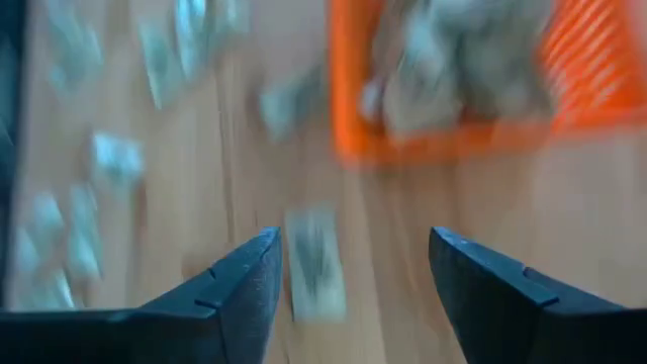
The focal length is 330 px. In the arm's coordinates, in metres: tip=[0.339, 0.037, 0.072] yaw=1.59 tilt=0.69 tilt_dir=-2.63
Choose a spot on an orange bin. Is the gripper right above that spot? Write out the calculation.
Orange bin: at (589, 52)
Spot straight below the gripper: (401, 249)
Error right in the image ≈ 0.089 m
Error up in the image ≈ 0.080 m
Image right, in the arm's axes = (cos(yaw), sin(yaw)) = (cos(1.59), sin(1.59)) = (-0.019, 1.000)
Image up, in the arm's axes = (-sin(yaw), cos(yaw)) = (-1.000, -0.019)
Move = error right · image right + error up · image up = 0.089 · (-0.019, 1.000) + 0.080 · (-1.000, -0.019) = (-0.082, 0.087) m
Goal = tip + move = (0.339, 0.037) + (-0.082, 0.087) = (0.257, 0.124) m
Distance to move = √((-0.082)² + 0.087²) = 0.120 m
Lined up (within 0.02 m)? 0.120 ≥ 0.02, so no
